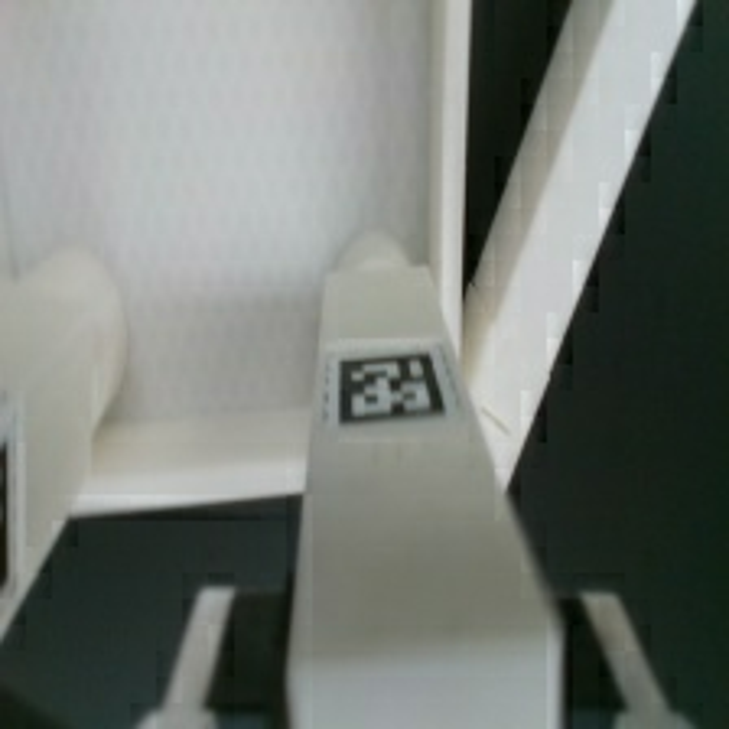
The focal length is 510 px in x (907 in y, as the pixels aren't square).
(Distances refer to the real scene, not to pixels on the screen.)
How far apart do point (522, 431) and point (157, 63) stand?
5.31 inches

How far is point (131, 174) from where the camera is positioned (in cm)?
17.2

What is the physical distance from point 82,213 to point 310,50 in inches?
3.25

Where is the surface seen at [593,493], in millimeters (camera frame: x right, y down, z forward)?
(89, 30, 204)

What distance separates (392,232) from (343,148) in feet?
0.077

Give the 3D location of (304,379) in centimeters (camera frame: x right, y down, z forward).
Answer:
(-2.4, 0.4, 18.8)

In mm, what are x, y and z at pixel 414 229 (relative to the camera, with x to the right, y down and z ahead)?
(16, -26, 180)

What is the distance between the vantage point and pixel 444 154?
151 mm

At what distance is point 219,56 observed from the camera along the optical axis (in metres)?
0.167

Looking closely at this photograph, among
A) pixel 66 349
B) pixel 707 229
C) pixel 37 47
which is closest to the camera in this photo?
pixel 66 349

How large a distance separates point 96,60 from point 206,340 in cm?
6.1

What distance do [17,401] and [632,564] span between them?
0.213 metres

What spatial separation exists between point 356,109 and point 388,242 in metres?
0.027

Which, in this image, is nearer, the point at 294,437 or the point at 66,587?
the point at 294,437

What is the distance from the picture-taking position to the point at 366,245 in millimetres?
174

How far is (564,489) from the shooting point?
203 mm

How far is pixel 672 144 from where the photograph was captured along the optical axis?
0.595 ft

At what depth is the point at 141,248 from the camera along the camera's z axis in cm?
17.7

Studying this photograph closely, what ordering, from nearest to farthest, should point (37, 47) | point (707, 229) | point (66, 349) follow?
point (66, 349) < point (37, 47) < point (707, 229)

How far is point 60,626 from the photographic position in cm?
20.4

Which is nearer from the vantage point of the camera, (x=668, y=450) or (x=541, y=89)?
(x=541, y=89)

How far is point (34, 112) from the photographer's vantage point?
0.167 m
